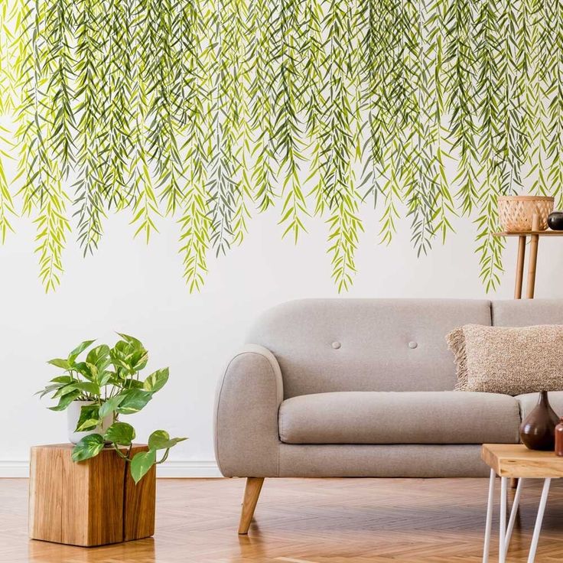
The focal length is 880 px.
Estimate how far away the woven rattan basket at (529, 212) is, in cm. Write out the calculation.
Edge pixels: (497, 210), (553, 210)
True size: about 25.4 cm
Size in the image = 553 - 497 = 56 px
Depth = focal length * true size / size in the image = 880 * 25.4 / 56 = 399.1 cm
